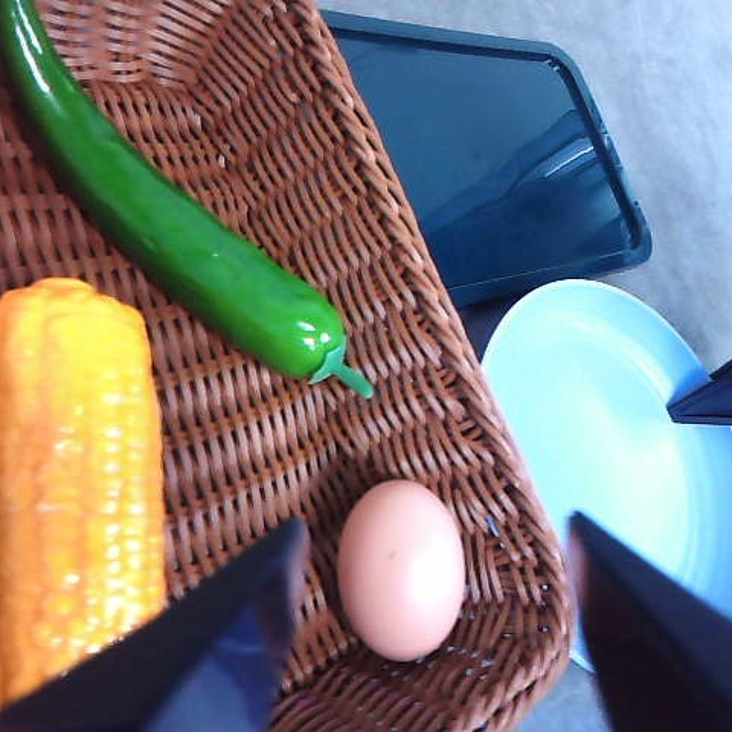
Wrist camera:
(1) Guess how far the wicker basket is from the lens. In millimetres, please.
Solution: 281
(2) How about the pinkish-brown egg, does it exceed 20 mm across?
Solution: Yes
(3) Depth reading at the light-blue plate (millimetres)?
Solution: 392
